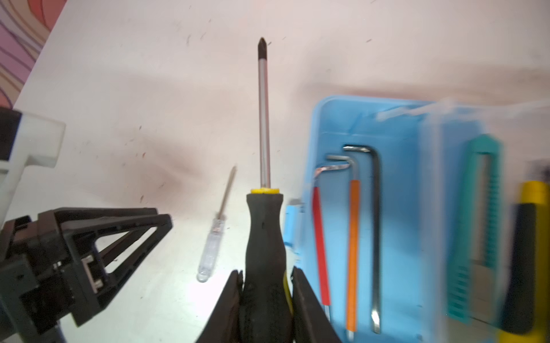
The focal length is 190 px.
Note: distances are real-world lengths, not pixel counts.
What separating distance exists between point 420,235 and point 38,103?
655 millimetres

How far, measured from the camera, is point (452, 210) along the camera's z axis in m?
0.161

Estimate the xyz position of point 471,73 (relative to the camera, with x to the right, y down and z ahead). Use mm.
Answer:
(282, -124, 260)

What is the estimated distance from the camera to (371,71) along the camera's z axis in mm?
280

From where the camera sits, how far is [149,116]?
319 mm

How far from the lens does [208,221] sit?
0.267 metres

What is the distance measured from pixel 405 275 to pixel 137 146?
40.7 cm

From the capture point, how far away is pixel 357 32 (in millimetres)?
296

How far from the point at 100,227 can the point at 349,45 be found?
369 mm

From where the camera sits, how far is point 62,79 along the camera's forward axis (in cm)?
36.5

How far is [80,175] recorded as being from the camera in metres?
0.315

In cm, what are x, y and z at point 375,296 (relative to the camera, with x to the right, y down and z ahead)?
(12.8, 13.5, 22.0)

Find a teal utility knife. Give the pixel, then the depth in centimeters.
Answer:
[482,222], 15.2 centimeters

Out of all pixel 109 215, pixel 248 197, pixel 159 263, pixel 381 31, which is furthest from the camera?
pixel 381 31

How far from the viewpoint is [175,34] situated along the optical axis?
34.8 centimetres

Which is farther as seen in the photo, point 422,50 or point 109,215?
point 422,50

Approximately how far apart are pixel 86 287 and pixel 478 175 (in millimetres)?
313

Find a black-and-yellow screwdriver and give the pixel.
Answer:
(265, 226)

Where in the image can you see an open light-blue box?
[402, 124]

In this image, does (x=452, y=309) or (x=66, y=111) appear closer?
(x=452, y=309)
